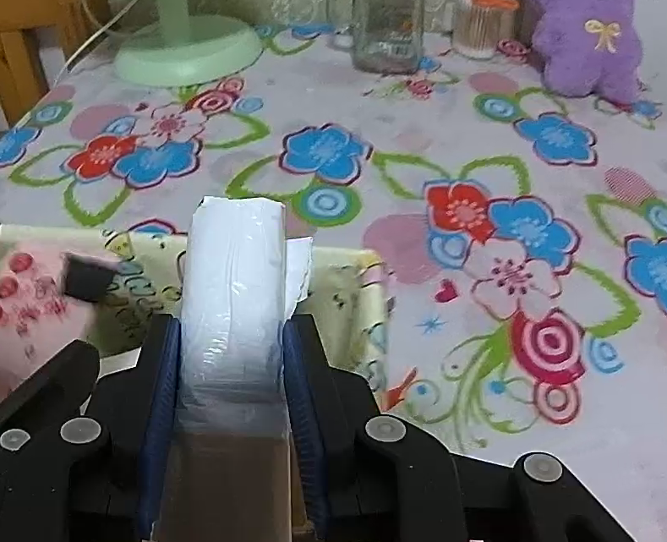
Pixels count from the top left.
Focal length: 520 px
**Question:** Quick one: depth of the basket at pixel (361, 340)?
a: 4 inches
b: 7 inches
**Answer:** b

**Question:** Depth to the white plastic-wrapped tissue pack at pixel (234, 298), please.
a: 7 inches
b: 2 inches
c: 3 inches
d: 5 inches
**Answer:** d

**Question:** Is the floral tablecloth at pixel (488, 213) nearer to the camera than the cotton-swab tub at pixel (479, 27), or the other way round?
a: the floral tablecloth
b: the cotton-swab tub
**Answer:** a

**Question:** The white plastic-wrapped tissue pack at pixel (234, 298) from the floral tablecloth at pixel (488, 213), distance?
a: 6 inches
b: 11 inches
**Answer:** b

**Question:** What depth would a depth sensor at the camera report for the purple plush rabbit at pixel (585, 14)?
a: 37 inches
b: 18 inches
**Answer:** b

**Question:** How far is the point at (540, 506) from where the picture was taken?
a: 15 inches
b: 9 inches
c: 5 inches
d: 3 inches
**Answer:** d

